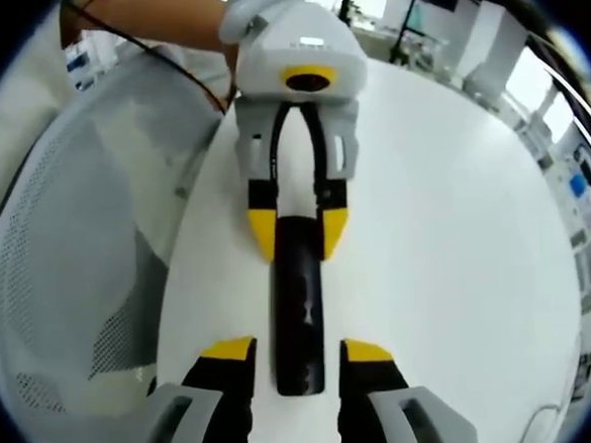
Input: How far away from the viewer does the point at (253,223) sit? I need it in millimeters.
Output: roughly 167 mm
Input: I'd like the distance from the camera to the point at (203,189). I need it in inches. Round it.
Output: roughly 9 in
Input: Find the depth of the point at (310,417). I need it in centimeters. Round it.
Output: roughly 12 cm
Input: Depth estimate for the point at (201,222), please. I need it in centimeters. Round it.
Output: roughly 20 cm
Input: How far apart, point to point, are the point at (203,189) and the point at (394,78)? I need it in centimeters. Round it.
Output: roughly 58 cm
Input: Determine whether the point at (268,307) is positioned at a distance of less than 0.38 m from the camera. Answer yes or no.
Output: yes
